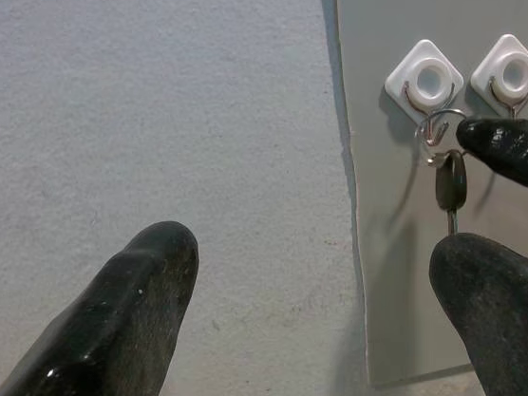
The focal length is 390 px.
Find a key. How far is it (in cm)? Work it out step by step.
Position in the image: (451, 180)
Endpoints: (436, 192), (466, 192)
Span in pixels = 466 - 436 = 30 px
Actual span: about 1.9 cm
Distance from the camera = focal length * actual span / span in pixels = 390 * 1.9 / 30 = 24.7 cm
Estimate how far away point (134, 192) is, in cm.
23.5
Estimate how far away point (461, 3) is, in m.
0.248
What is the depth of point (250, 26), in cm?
23.5
